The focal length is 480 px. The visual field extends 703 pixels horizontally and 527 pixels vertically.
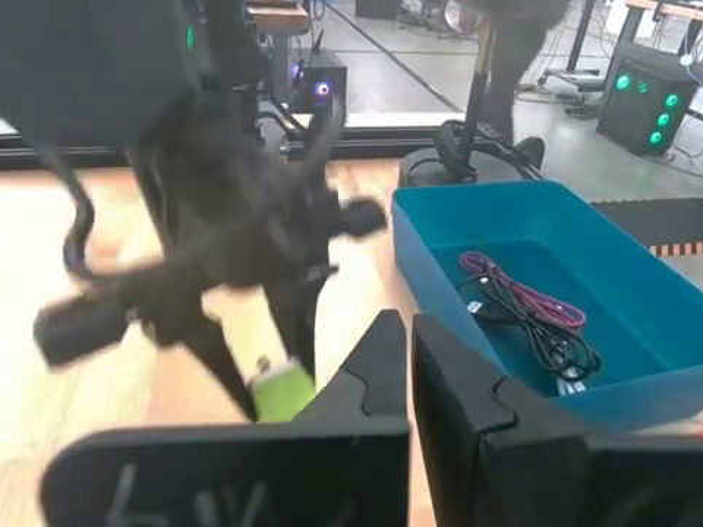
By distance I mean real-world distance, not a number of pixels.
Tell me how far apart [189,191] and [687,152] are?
150.86 inches

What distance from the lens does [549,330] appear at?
0.35 m

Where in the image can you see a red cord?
(551, 306)

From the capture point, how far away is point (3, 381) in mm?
336

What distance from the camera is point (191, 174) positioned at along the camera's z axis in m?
0.22

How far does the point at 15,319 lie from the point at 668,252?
2541 millimetres

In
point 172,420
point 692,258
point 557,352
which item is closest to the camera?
point 172,420

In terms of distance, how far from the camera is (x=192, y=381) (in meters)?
0.34

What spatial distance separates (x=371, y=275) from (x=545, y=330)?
0.544 ft

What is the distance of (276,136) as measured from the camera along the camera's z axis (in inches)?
24.80

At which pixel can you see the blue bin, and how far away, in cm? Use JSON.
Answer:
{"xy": [665, 359], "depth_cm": 36.6}

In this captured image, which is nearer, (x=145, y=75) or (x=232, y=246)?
(x=145, y=75)

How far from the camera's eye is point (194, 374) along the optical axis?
347 millimetres

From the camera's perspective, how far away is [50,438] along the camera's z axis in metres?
0.30

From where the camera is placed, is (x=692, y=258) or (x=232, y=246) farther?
(x=692, y=258)

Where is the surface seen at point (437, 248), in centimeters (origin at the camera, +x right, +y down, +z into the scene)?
(8.9, -1.6, 48.9)

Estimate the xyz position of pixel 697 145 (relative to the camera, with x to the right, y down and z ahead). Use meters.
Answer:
(2.410, -0.820, 3.161)

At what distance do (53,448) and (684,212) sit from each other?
9.912ft

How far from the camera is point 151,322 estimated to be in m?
0.23
